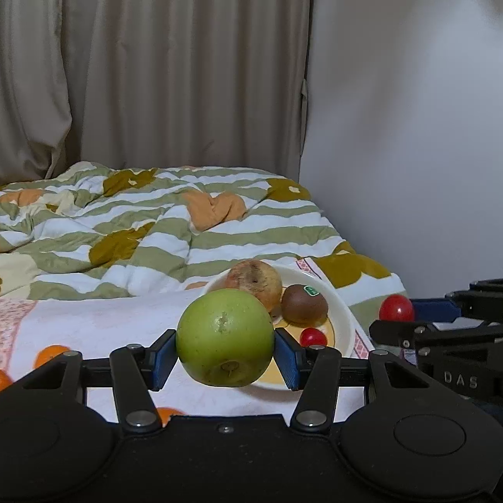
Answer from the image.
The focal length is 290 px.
Determine whether the green apple at (x=225, y=332) is wider than 10 centimeters. Write 1 for yes and 0 for no.
0

Could you estimate how far the green apple at (x=225, y=332) is from the camera? Use cm. Tell me briefly.
Its depth is about 12.7 centimeters.

